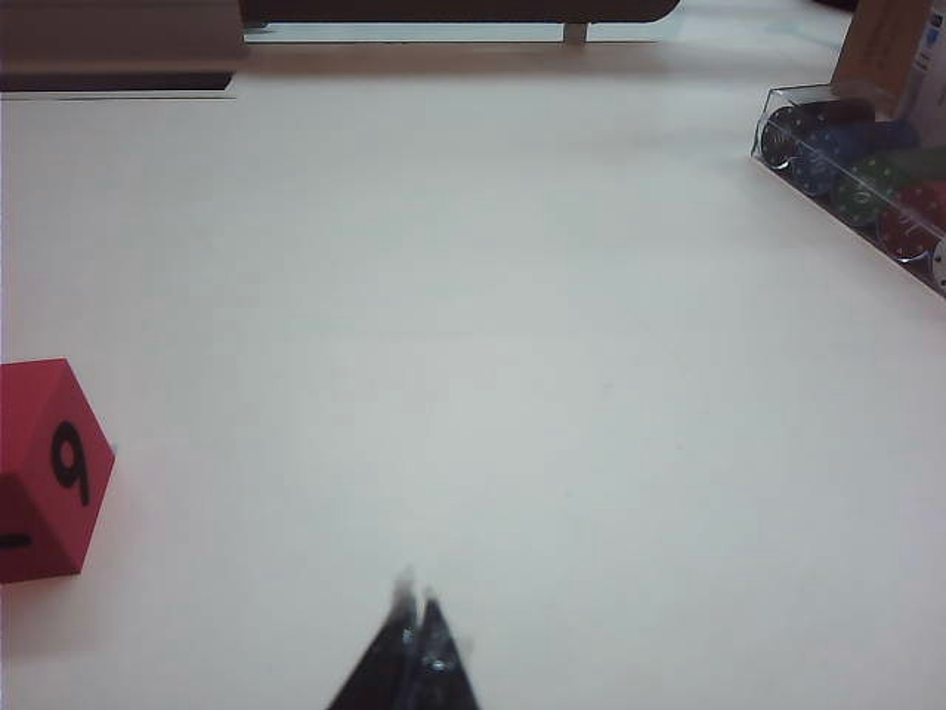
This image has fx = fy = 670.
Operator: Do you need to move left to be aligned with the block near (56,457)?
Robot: Yes
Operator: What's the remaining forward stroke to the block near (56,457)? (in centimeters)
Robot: 10.2 cm along the approach axis.
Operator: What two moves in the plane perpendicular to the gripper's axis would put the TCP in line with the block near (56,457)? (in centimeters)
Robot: Move 12.9 cm left and 6.0 cm down.
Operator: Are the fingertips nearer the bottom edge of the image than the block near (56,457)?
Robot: Yes.
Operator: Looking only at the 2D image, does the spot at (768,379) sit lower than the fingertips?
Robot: No.
